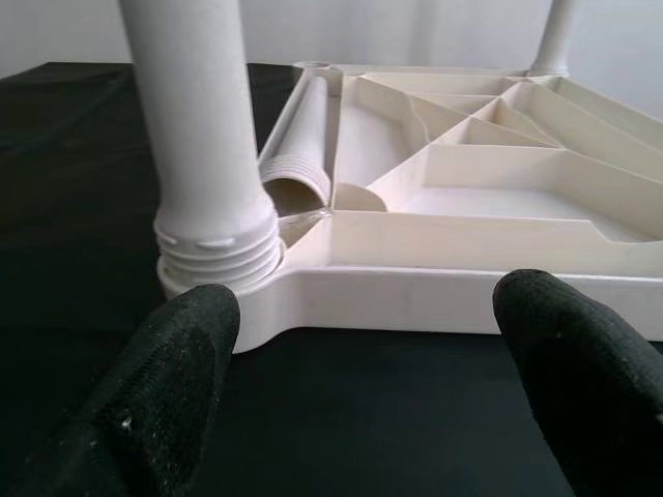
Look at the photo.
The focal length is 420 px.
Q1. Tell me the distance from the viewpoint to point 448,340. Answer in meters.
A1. about 0.189 m

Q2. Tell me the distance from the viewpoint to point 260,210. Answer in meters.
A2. about 0.155 m

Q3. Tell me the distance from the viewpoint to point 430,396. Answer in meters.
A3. about 0.164 m

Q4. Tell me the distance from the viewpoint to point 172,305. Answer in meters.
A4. about 0.081 m

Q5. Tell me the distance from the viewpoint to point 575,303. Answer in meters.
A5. about 0.074 m

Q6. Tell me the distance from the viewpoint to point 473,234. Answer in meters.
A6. about 0.194 m

